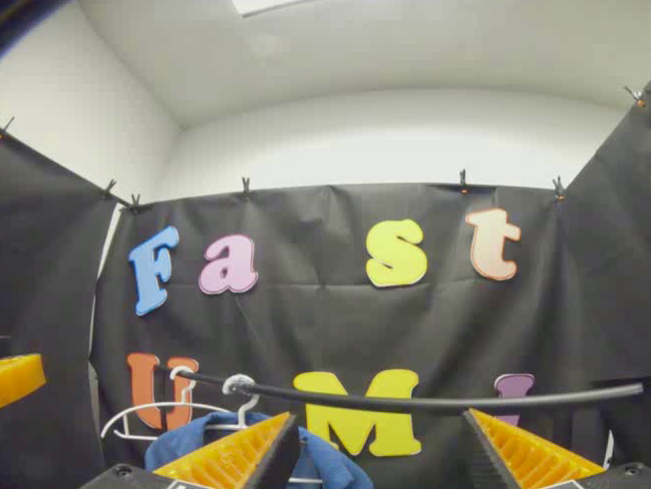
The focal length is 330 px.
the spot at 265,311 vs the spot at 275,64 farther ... The spot at 275,64.
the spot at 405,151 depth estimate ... 192.6 centimeters.
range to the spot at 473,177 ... 118.9 centimeters.
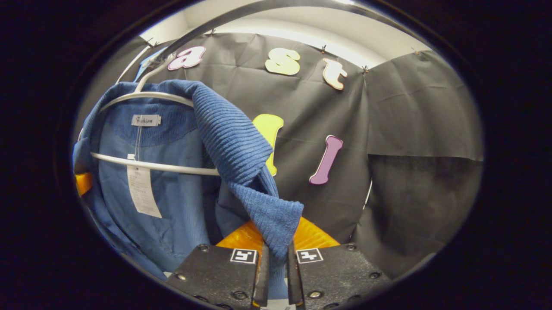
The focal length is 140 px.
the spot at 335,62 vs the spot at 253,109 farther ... The spot at 335,62.
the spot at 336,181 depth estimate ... 70.2 centimeters.
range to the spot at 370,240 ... 58.1 centimeters.
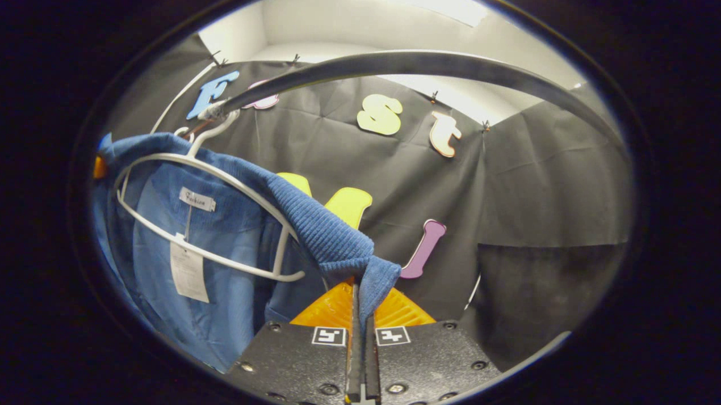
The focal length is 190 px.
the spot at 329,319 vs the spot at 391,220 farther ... The spot at 391,220.
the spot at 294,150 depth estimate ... 59.9 centimeters.
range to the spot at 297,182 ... 57.2 centimeters.
